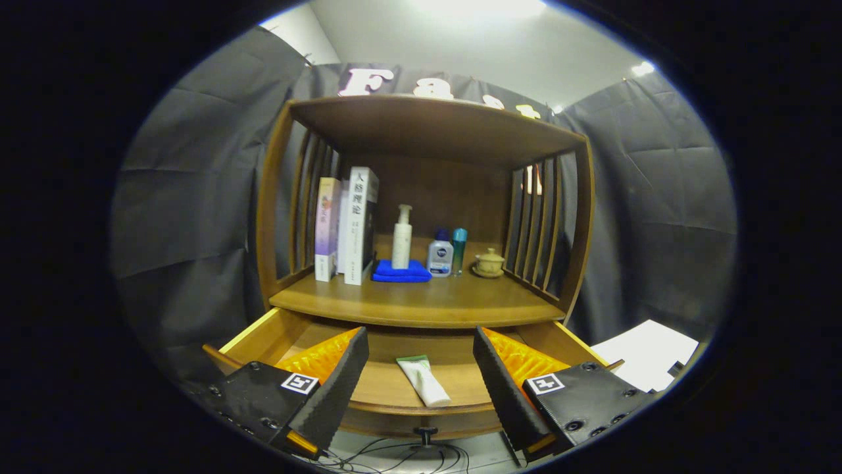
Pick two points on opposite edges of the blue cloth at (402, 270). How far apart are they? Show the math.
Physical size ≈ 12.2 cm
Edge pixels: (375, 270), (428, 271)
Size in pixels = √((428 - 375)² + (271 - 270)²) = 53 px
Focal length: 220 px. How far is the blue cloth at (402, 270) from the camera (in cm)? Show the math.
Distance = focal length × physical size / size in pixels = 220 × 12.2 / 53 = 50.6 cm
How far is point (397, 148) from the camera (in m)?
0.52
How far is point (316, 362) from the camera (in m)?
0.09
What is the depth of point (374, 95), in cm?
25.5
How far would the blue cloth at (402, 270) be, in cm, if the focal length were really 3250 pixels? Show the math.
Distance = focal length × physical size / size in pixels = 3250 × 12.2 / 53 = 748.1 cm
